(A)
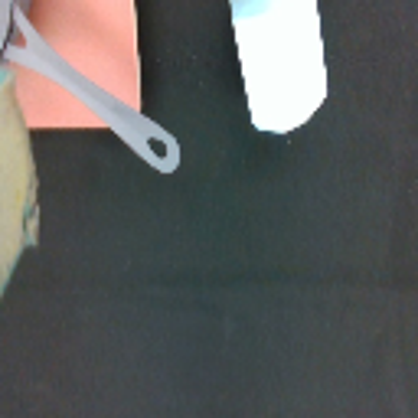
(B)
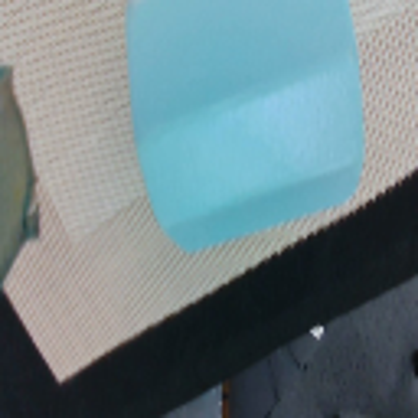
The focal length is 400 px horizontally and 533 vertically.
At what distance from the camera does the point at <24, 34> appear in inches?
4.8
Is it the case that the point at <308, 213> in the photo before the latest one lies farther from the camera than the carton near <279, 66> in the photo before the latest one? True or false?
true
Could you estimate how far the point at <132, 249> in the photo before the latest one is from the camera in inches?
14.3
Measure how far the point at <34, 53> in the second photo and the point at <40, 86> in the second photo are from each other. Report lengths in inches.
0.3
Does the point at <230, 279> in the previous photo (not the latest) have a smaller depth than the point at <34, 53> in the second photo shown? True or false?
false
